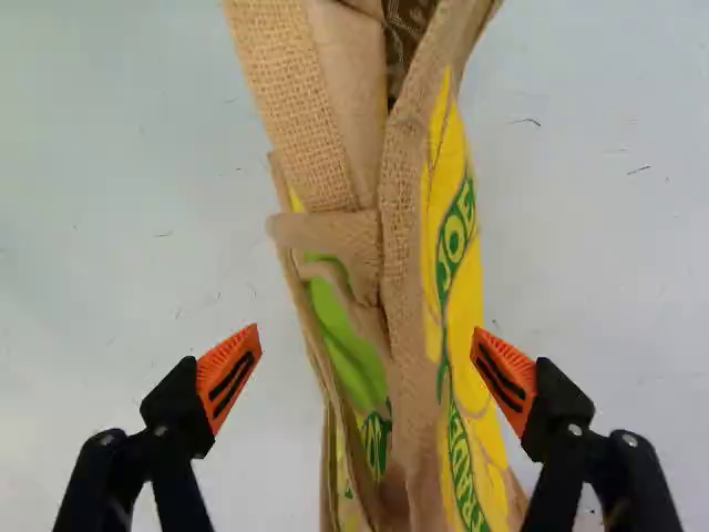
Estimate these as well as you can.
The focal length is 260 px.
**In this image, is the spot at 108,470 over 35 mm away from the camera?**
yep

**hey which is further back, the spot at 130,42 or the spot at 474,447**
the spot at 130,42

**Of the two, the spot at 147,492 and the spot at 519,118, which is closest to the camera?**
the spot at 519,118

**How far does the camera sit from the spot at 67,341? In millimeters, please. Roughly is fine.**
around 406 mm

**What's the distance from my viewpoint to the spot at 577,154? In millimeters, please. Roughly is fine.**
around 334 mm

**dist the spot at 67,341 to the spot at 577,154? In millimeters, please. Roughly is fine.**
around 794 mm

